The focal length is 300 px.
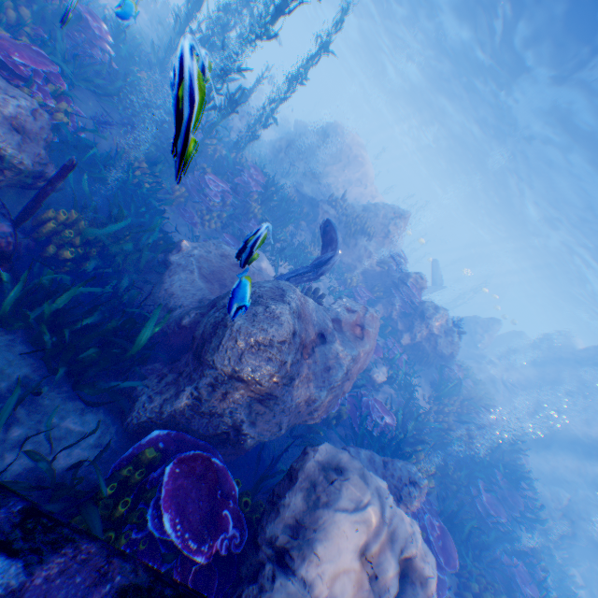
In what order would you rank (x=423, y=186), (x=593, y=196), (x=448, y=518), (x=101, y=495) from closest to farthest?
(x=101, y=495) < (x=448, y=518) < (x=593, y=196) < (x=423, y=186)

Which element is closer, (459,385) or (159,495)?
(159,495)

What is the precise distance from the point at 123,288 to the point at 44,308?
1614mm

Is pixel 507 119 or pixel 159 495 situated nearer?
pixel 159 495

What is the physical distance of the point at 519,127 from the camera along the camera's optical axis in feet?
60.1

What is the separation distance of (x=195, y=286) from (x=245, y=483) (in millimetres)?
3794

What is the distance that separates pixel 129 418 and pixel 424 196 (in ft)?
290

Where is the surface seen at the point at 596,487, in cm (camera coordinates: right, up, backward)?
(1591, -1007, -1598)

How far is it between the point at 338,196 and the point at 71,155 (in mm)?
17318

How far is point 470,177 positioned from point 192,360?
3891 centimetres

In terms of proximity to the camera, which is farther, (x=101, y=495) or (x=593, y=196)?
(x=593, y=196)

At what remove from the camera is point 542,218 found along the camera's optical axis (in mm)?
24797

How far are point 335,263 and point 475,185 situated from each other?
114 ft

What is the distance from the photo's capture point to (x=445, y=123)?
28641 mm

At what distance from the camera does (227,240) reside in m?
9.88

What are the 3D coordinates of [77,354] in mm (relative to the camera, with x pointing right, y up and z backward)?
(-2977, -746, -4012)

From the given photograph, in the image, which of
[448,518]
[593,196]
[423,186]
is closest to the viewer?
[448,518]

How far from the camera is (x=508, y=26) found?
1338 centimetres

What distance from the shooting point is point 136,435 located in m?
4.10

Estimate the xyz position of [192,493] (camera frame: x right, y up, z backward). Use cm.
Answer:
(-114, -207, -318)

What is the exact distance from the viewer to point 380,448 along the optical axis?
24.3 feet

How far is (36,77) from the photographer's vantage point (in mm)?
5219

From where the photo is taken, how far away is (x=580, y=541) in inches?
567
